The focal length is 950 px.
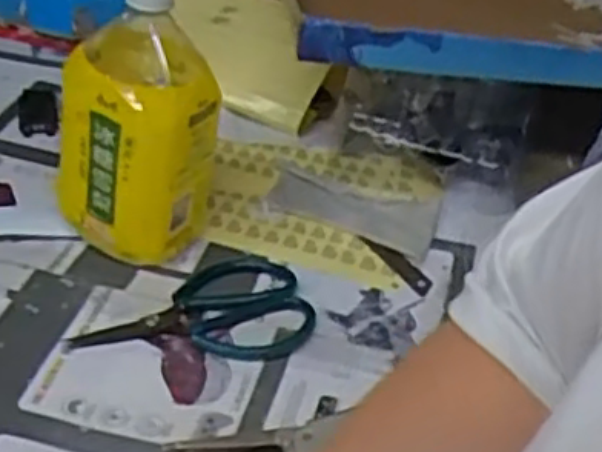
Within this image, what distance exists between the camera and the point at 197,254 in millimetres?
686

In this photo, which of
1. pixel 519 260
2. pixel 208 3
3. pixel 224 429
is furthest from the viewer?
pixel 208 3

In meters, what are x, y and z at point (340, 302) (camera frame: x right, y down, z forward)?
(0.027, 0.053, 0.656)

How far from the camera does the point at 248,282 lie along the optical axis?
66.0 cm

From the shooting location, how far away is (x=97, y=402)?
56.7cm

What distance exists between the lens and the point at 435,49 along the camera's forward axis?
0.690 metres

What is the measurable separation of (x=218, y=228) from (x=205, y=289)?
0.076 metres

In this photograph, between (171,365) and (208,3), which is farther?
(208,3)

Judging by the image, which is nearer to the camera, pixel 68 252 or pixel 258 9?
pixel 68 252

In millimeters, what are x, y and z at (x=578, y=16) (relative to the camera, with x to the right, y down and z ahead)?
(246, -186, 838)

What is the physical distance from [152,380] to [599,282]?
1.166 ft

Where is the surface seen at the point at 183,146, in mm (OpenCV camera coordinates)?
(-77, -52, 620)

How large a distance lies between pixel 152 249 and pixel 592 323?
413mm

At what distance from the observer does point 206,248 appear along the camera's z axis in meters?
0.693

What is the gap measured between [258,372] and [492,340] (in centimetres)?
28.3

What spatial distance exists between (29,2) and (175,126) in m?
0.421

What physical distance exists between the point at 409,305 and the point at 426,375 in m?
0.326

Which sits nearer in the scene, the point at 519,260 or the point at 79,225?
the point at 519,260

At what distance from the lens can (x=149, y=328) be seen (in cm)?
61.6

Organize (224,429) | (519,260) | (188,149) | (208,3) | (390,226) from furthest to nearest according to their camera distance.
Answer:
(208,3) → (390,226) → (188,149) → (224,429) → (519,260)

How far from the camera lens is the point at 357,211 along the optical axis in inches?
28.92

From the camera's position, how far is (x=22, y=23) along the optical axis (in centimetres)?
96.0

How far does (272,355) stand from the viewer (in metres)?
0.605
